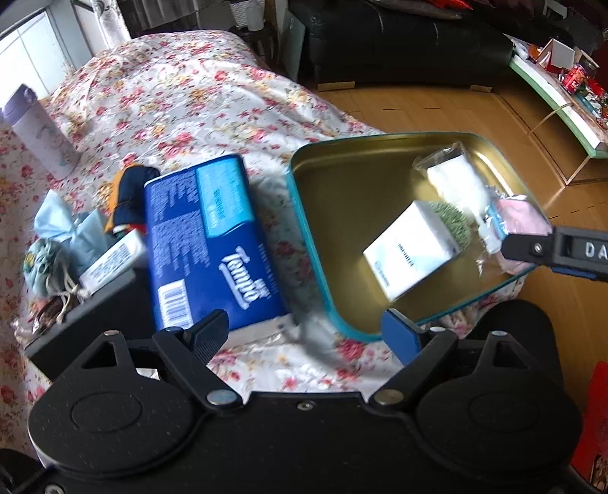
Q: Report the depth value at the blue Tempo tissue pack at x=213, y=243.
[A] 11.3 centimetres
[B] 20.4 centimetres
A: [B] 20.4 centimetres
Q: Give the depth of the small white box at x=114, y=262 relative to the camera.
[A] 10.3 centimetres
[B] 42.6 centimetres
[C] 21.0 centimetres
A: [C] 21.0 centimetres
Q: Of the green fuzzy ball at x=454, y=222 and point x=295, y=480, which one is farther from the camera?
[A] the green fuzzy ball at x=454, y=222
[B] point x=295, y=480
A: [A] the green fuzzy ball at x=454, y=222
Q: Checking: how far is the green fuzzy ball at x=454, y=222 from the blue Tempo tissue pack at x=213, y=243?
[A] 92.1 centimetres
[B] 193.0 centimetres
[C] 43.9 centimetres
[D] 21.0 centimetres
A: [D] 21.0 centimetres
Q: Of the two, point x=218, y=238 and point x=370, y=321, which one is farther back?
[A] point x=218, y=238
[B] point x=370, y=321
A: [B] point x=370, y=321
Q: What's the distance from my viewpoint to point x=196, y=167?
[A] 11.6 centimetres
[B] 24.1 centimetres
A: [B] 24.1 centimetres
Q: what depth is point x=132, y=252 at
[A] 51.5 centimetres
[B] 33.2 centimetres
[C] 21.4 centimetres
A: [C] 21.4 centimetres
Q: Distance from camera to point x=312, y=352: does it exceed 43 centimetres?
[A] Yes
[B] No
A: [B] No
